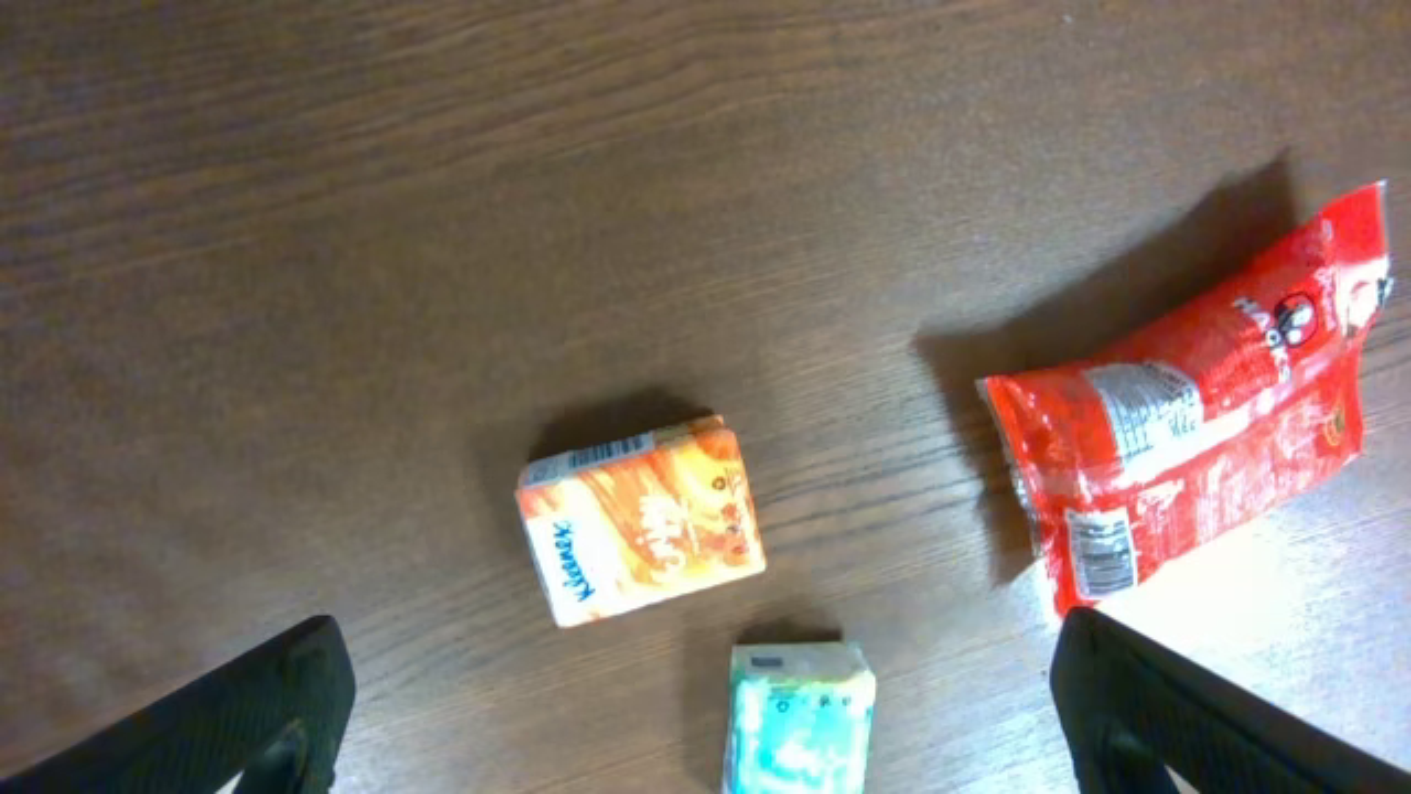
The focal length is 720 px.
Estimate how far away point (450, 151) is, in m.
0.228
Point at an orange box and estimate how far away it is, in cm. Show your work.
Pixel: (642, 526)
Edge pixels: (532, 550), (748, 489)
Apparent span = √((748 − 532)² + (550 − 489)²) = 224 px
Physical span ≈ 7.5 cm
Depth = focal length × physical span ÷ apparent span = 720 × 7.5 ÷ 224 = 24.1 cm
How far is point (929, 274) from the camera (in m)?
0.262
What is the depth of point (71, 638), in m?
0.243
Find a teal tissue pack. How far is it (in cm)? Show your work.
Pixel: (799, 717)
Edge pixels: (730, 716), (871, 716)
Apparent span = 871 − 730 = 141 px
Physical span ≈ 5.3 cm
Depth = focal length × physical span ÷ apparent span = 720 × 5.3 ÷ 141 = 27.1 cm
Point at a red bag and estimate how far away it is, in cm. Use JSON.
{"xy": [1202, 384], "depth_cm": 24.0}
